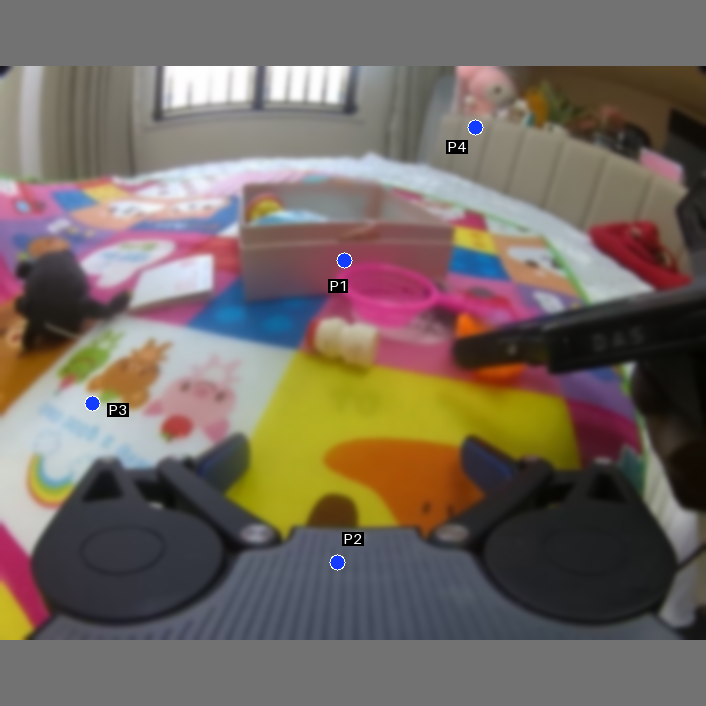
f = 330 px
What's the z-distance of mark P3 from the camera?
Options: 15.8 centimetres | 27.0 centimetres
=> 15.8 centimetres
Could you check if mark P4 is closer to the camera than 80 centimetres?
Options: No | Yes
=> No
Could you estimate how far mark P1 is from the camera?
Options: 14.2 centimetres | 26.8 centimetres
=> 26.8 centimetres
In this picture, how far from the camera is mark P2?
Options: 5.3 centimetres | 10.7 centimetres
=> 5.3 centimetres
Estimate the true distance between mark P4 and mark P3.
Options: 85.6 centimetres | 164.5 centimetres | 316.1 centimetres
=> 164.5 centimetres
